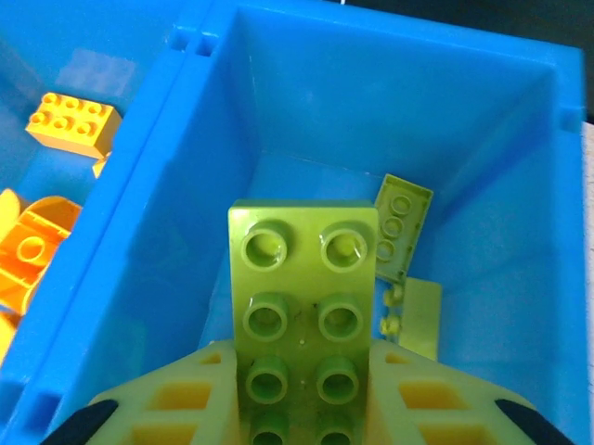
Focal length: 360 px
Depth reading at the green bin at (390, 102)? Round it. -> 18cm.
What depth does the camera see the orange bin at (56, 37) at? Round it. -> 20cm.
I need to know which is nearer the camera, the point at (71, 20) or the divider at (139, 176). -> The divider at (139, 176).
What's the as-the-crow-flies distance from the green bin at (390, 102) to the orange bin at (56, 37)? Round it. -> 19cm.
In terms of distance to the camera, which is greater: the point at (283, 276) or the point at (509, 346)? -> The point at (509, 346).
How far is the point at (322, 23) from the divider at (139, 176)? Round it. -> 10cm.
